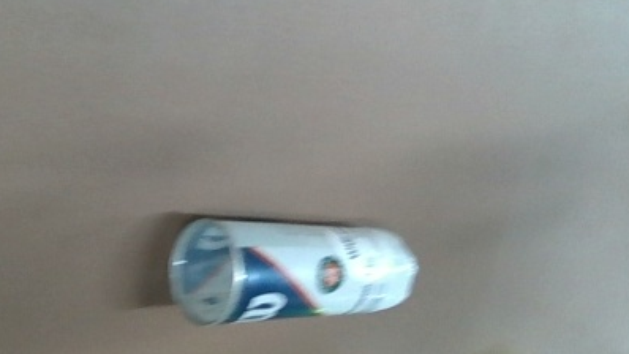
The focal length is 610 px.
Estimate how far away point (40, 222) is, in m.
0.388
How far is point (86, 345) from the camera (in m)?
0.442
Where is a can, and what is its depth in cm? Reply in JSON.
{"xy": [234, 271], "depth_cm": 41.0}
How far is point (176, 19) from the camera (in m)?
0.396
